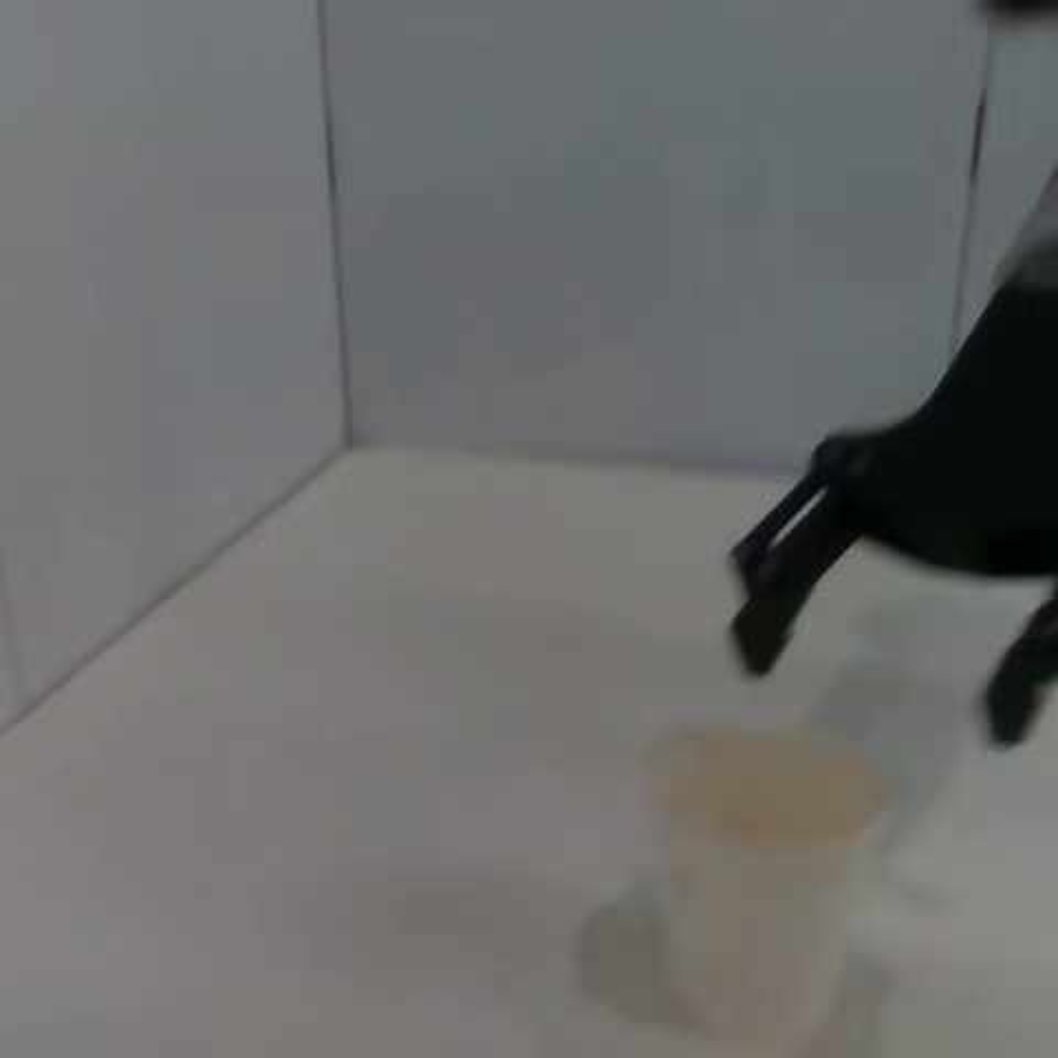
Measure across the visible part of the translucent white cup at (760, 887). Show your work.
Physical size ≈ 6.0 cm
Opposite edges: (657, 887), (860, 887)
Size in pixels = 860 − 657 = 203 px
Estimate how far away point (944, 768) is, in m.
0.580
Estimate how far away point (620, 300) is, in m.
0.884
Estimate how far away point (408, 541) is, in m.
0.845
